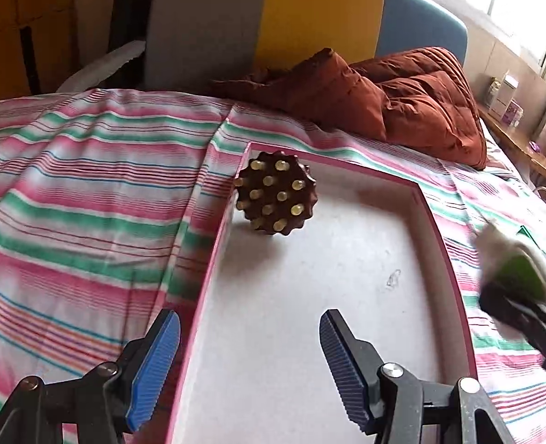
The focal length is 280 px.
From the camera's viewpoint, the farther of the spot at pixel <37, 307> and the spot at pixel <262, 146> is the spot at pixel <262, 146>.
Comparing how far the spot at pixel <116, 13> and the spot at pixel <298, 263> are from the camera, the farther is the spot at pixel <116, 13>.
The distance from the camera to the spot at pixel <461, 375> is fifteen centimetres.
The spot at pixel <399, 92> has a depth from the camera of forty-seven centimetres.
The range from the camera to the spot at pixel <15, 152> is twenty-six centimetres.
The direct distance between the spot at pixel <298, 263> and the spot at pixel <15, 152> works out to thirty-nine centimetres.
